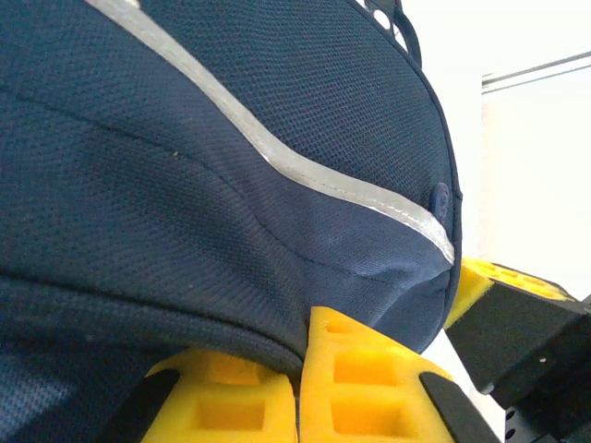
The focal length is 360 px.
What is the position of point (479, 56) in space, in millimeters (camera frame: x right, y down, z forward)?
(343, -302, 662)

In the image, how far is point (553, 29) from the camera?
1.894ft

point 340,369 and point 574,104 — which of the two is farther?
point 574,104

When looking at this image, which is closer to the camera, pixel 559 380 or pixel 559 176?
pixel 559 380

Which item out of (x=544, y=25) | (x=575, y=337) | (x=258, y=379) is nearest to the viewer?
(x=258, y=379)

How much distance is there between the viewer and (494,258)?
2.198 ft

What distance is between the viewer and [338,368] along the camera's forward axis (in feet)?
0.231

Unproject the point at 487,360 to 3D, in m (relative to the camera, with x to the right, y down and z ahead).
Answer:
(0.092, 0.067, 0.171)

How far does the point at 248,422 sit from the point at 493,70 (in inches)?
32.29

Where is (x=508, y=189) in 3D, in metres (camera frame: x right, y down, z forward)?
(0.403, -0.057, 0.676)

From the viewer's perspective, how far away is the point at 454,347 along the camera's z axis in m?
0.181

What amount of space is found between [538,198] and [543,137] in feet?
0.379

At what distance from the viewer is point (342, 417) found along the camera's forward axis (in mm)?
61

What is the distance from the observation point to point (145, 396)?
57mm

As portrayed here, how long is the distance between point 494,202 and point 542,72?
0.815 ft

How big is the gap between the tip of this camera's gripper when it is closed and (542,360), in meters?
0.134

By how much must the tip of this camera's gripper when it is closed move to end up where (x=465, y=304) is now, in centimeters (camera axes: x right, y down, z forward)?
(8.5, 1.2, 8.4)

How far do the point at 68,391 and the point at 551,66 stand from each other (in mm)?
823

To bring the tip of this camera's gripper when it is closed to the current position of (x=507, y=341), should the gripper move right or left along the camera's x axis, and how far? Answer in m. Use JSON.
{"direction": "right", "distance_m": 0.098}

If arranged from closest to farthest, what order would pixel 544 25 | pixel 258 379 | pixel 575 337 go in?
pixel 258 379 < pixel 575 337 < pixel 544 25

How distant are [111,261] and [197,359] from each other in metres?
0.024

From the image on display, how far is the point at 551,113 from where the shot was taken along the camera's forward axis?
64.9cm

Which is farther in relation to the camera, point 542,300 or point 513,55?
point 513,55

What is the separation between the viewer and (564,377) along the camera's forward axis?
0.164 m

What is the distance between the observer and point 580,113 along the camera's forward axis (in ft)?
2.027

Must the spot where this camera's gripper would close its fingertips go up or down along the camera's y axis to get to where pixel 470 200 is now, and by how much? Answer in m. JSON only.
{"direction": "up", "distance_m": 0.063}

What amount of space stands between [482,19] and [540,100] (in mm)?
207
